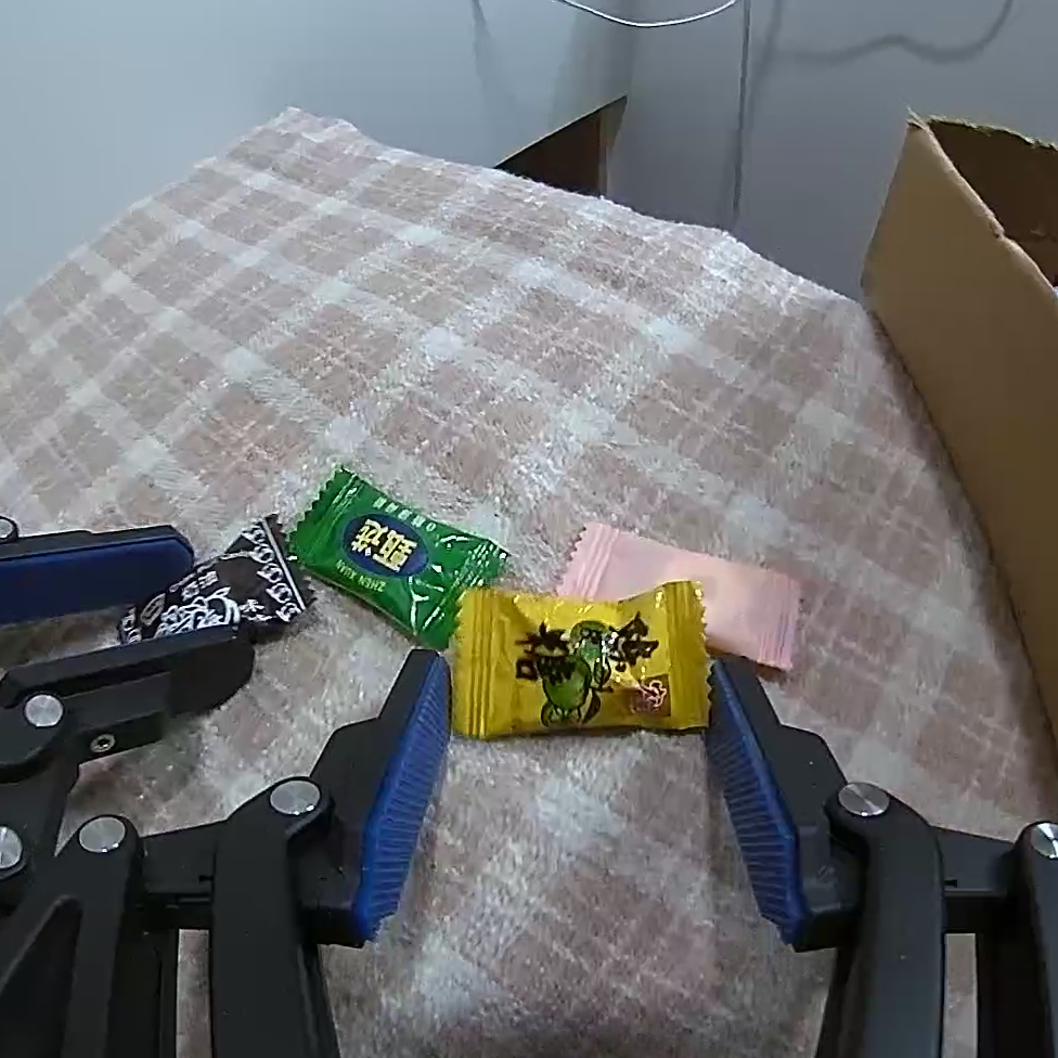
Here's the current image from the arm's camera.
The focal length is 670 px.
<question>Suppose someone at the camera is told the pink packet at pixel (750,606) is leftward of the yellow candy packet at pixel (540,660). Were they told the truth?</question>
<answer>no</answer>
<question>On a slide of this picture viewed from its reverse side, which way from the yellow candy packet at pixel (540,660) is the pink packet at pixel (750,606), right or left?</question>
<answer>left</answer>
